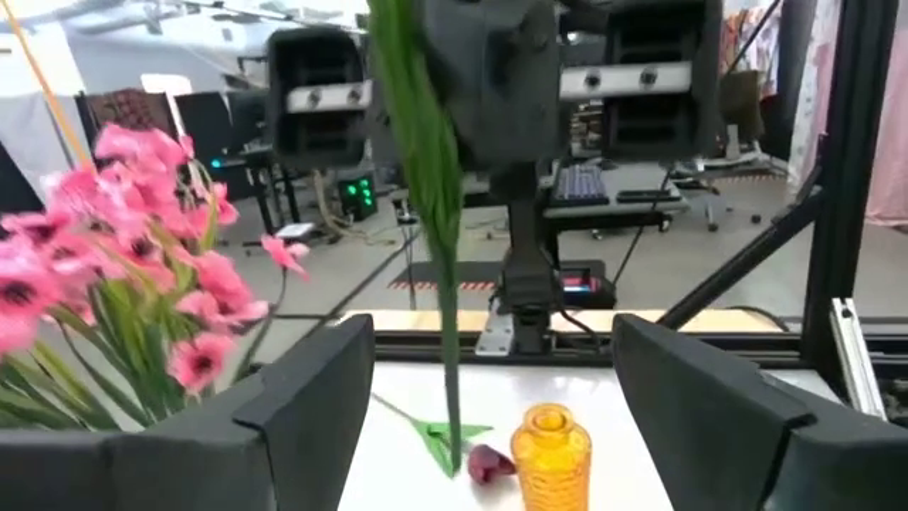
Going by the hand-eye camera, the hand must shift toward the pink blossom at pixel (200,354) down.
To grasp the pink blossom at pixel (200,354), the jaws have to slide left.
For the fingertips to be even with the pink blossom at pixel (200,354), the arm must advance 8.6 cm.
